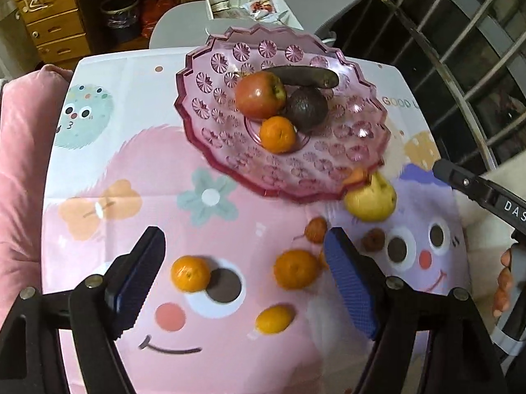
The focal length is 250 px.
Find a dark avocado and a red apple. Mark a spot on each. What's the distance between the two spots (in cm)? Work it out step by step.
Dark avocado: pixel (307, 109), depth ≈ 30.4 cm
Red apple: pixel (260, 94), depth ≈ 29.6 cm
Offset across the image ≈ 6.1 cm
Depth offset = 30.4 − 29.6 = 0.8 cm
Total distance = √(offset across the image² + depth offset²) = √(6.1² + 0.8²) = 6.2 cm
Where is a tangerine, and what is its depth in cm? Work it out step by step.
Position in the image: (277, 133)
Edge pixels: (274, 116), (281, 154)
Span in the image = √((281 − 274)² + (154 − 116)²) = 39 px
True span ≈ 4.7 cm
Depth = focal length × true span / span in the image = 250 × 4.7 / 39 = 30.1 cm
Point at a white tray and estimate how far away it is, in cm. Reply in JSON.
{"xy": [243, 4], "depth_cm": 74.1}
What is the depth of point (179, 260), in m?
0.236
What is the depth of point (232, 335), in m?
0.231
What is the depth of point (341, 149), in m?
0.315
